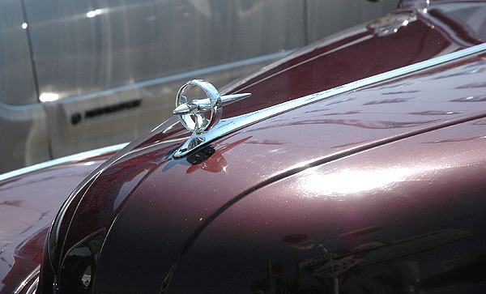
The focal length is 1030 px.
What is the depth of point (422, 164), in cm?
157.9
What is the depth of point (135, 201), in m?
1.694
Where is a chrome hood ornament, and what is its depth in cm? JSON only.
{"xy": [200, 112], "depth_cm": 180.6}
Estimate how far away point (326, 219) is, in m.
1.551
